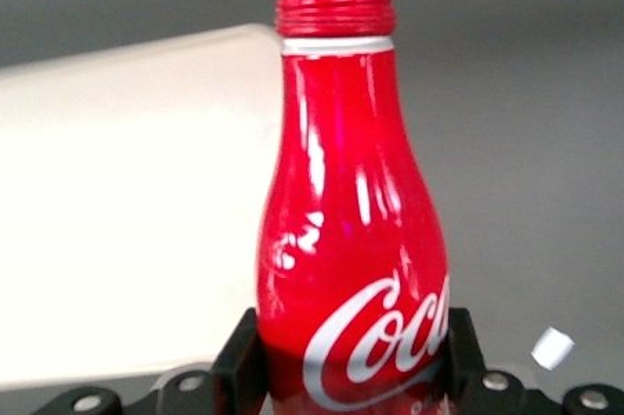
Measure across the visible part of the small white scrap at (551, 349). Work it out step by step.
Real size: about 3.2 cm
Edge pixels: (539, 365), (564, 333)
Apparent size = sqrt((564 - 539)^2 + (365 - 333)^2) = 41 px
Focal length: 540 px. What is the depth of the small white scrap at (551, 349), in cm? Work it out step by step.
Distance from the camera = focal length * real size / apparent size = 540 * 3.2 / 41 = 42.1 cm
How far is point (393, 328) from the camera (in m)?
0.122
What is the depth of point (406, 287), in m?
0.122
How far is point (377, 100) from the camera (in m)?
0.121
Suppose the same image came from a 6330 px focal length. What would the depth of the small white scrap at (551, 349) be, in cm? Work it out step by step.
Distance from the camera = focal length * real size / apparent size = 6330 * 3.2 / 41 = 494.0 cm
